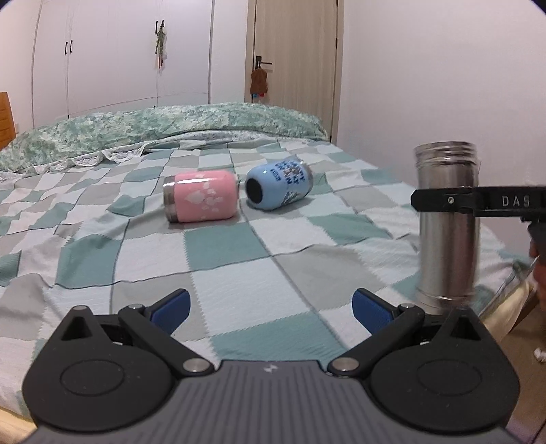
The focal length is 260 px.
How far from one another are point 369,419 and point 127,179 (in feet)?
2.270

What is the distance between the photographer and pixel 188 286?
0.873 ft

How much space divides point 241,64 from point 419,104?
144.7 centimetres

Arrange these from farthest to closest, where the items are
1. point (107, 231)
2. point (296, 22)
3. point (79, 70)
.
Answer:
point (296, 22) > point (79, 70) > point (107, 231)

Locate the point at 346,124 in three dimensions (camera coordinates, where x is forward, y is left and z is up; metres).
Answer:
(2.247, -0.718, 1.002)

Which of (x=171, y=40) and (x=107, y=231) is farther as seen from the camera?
(x=171, y=40)

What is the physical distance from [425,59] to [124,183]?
185.8 centimetres

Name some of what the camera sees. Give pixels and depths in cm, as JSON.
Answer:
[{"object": "steel cup", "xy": [447, 225], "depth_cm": 16.4}, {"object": "blue cup", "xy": [278, 184], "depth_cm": 43.0}, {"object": "bed", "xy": [222, 246], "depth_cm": 34.1}, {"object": "beige door", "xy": [295, 51], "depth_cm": 189.1}, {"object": "rumpled green quilt", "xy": [164, 126], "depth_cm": 88.8}, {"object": "pink cup", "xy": [200, 196], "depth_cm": 37.8}]

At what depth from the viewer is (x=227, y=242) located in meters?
0.351

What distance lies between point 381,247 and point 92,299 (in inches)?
14.72

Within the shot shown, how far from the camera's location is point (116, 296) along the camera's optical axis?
23.9cm

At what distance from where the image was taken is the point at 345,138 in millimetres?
2320

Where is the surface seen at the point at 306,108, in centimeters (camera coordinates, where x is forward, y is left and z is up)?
(219.1, -33.0, 112.3)

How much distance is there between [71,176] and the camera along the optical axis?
62.4 cm

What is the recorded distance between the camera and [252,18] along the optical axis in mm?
1635

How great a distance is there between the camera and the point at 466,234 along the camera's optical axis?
0.158 metres

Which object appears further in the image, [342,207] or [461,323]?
[342,207]

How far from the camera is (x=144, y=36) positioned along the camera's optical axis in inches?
56.74
